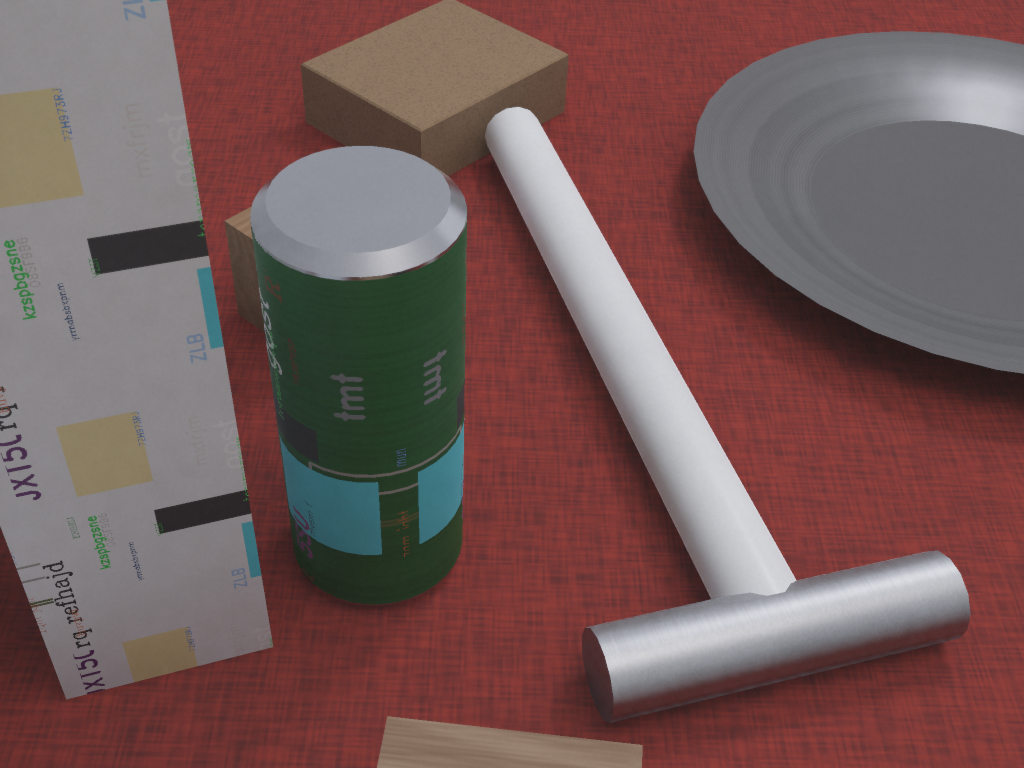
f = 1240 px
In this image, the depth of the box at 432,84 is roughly 54.2 cm.
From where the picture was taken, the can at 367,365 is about 30.5 cm away.
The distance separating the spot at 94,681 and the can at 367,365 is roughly 12.8 cm.
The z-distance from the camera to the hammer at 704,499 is 38.2 cm.
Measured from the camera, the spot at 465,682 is 36.0 cm away.
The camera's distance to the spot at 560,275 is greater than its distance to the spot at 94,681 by 12.3 cm.
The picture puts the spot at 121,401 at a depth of 28.4 cm.
